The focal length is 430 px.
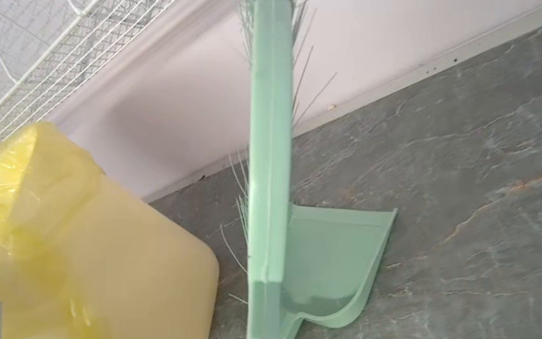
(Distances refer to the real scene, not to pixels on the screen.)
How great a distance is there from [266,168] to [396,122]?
1.378 ft

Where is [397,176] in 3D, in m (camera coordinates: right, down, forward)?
(0.131, 0.010, 0.454)

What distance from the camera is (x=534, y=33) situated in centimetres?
43.8

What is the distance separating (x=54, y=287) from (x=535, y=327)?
15.42 inches

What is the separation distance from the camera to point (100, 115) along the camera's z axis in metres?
0.67

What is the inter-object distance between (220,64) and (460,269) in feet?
1.20

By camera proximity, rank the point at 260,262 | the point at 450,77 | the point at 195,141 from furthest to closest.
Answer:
the point at 195,141, the point at 450,77, the point at 260,262

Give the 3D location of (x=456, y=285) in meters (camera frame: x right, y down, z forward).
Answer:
(0.157, 0.093, 0.359)

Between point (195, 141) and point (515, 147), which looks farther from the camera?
point (195, 141)

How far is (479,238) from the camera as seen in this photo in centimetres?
36.7

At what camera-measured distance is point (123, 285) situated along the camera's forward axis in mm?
426

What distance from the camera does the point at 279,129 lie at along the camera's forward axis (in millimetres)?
100

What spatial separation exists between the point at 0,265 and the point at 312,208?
0.32m

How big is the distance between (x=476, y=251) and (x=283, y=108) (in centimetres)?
32.2

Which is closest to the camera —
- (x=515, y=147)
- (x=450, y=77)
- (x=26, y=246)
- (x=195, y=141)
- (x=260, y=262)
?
(x=260, y=262)

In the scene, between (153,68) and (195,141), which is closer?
(153,68)

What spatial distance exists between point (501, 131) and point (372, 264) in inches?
6.33

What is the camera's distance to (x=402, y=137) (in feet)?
1.56

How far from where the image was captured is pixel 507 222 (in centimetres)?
36.0

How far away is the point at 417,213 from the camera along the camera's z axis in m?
0.42

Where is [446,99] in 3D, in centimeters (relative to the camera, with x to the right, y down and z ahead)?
(18.0, -6.4, 46.3)

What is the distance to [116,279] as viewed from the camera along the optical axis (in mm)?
421
